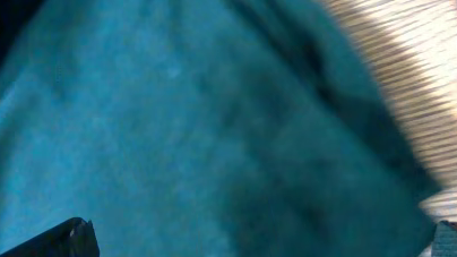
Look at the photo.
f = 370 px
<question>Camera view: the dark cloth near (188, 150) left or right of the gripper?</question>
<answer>left</answer>
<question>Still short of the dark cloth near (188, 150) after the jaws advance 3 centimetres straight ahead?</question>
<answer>yep</answer>
